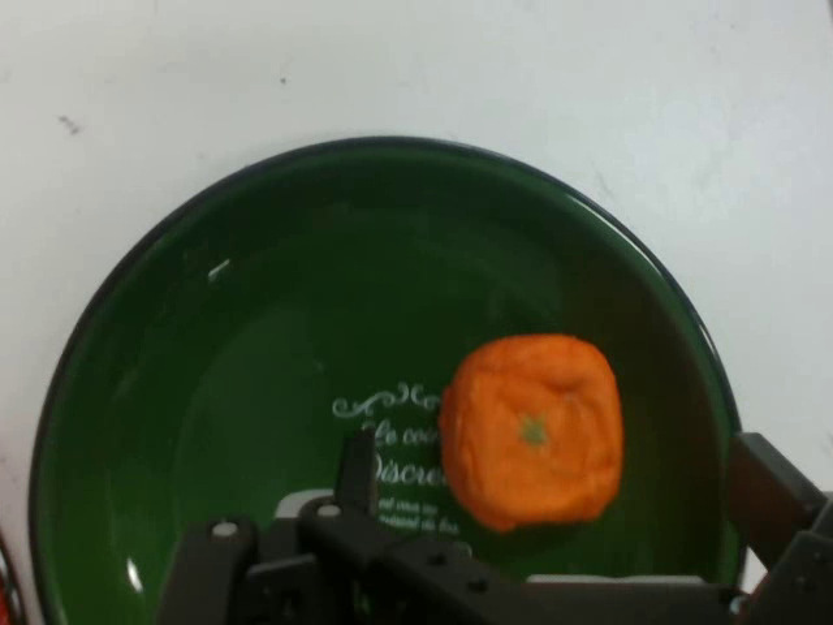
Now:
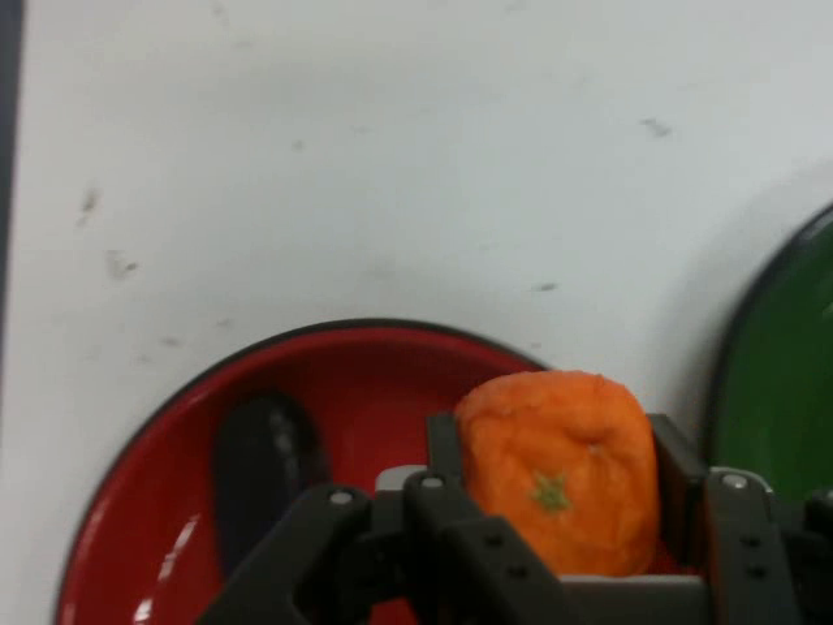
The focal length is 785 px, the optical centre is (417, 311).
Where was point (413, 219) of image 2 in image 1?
out of view
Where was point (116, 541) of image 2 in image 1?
out of view
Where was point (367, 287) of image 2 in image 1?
out of view
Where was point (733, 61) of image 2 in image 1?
[136, 63]
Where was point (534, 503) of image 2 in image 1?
moved
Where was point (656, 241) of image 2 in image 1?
[54, 254]
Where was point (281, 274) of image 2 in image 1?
out of view
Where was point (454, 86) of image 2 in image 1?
out of view
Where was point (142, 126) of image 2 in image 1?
out of view
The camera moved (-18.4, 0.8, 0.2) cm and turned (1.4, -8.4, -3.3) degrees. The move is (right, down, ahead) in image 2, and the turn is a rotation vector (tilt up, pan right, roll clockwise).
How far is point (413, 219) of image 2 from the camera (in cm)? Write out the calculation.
In image 1: out of view, so can't triangulate
Depth ≈ 33.3 cm
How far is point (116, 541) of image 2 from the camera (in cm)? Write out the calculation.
In image 1: out of view, so can't triangulate
Depth ≈ 30.1 cm
